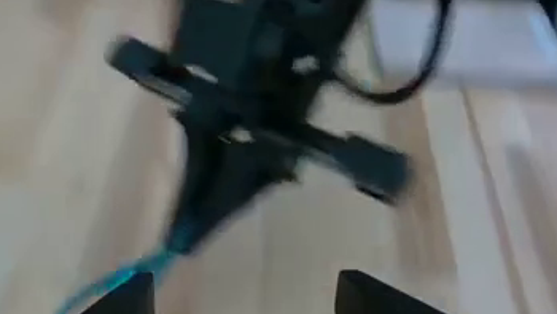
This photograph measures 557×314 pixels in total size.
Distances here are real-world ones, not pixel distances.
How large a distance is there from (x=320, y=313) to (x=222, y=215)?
0.104 m

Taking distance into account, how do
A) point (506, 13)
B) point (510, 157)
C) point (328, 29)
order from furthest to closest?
point (506, 13) > point (510, 157) > point (328, 29)

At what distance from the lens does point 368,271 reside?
1.212 ft

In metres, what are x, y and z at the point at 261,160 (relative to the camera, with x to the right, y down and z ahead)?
(-0.010, 0.002, 0.278)

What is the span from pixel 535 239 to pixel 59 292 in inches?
13.63

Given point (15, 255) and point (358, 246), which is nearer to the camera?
point (15, 255)

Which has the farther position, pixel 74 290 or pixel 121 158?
pixel 121 158

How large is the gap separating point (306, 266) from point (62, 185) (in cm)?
19.7

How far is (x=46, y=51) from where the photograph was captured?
1.635ft

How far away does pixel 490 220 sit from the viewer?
41.6cm

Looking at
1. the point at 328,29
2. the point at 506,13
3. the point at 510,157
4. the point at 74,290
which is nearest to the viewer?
the point at 328,29

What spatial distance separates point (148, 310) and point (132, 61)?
0.237 m

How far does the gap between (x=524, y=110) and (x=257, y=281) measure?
311 mm

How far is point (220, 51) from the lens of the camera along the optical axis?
0.235 metres

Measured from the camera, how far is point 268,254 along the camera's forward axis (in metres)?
0.367

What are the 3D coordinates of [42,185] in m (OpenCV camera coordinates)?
(-0.186, 0.022, 0.383)

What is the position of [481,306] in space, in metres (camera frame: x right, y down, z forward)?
(0.134, 0.101, 0.362)

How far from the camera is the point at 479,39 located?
56.6 centimetres

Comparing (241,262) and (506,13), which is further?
(506,13)

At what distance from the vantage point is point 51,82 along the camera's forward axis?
467 mm

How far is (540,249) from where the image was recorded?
0.403m

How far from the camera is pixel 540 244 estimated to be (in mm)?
405

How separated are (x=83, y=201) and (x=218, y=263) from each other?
11.7 cm
